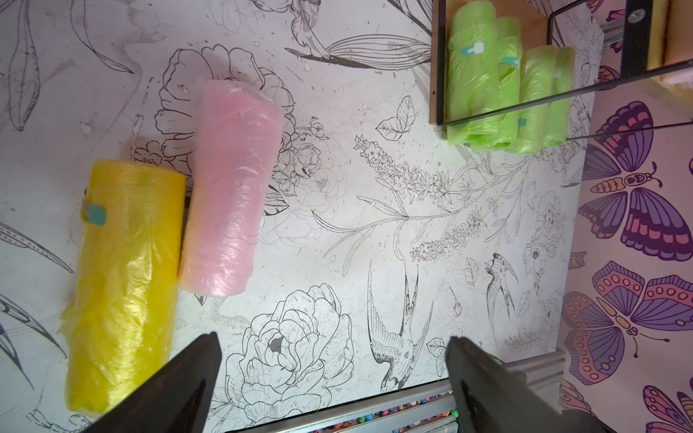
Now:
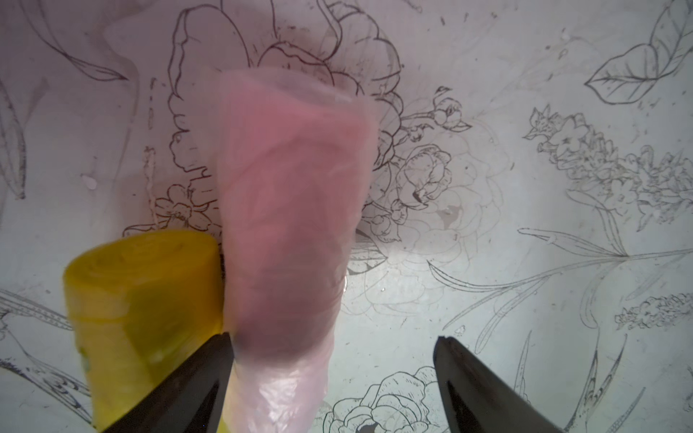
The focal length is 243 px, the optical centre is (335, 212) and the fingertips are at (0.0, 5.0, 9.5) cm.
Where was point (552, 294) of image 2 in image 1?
[378, 236]
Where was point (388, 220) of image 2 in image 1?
[288, 182]
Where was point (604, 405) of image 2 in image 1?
[416, 314]
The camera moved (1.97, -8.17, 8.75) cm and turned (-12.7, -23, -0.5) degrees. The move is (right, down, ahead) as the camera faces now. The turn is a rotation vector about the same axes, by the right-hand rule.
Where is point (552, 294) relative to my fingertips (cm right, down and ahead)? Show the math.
Same point in image 1: (378, 236)
Lens distortion: small
Without the rotation = (378, 236) rotated by (12.7, 23, 0.5) degrees = (494, 181)
Parallax in y = 181 - 294 = -113 px
Pixels from centre = 181 - 212 = -31 px
Depth = (focal length * move down - pixels from centre * move ahead) / parallax = (243 * (-8.17) - (-31) * 8.75) / (-113) = (-1985.31 - (-271.25)) / (-113) = -1714.06 / (-113) = 15.2 cm
Right of the camera ~ 13.6 cm
Down from the camera ~ 4.8 cm
From the fingertips = (right, down, depth) - fingertips = (13.6, 4.8, 15.2) - (0.0, 5.0, 9.5) = (13.6, -0.2, 5.7) cm
Between the fingers? no
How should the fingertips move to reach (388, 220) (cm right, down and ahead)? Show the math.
Same point in image 1: (288, 182)
Lens distortion: small
Without the rotation = (288, 182) rotated by (12.7, 23, 0.5) degrees = (388, 124)
Parallax in y = 124 - 220 = -96 px
Pixels from centre = 124 - 212 = -88 px
Depth = (focal length * move down - pixels from centre * move ahead) / parallax = (243 * (-8.17) - (-88) * 8.75) / (-96) = (-1985.31 - (-770)) / (-96) = -1215.31 / (-96) = 12.7 cm
Right of the camera = (x - centre x) * depth / focal length = (388 - 335) * 12.7 / 243 = 2.8 cm
Down from the camera = (y - centre y) * depth / focal length = (220 - 212) * 12.7 / 243 = 0.4 cm
From the fingertips = (right, down, depth) - fingertips = (2.8, 0.4, 12.7) - (0.0, 5.0, 9.5) = (2.8, -4.6, 3.2) cm
Between the fingers? no
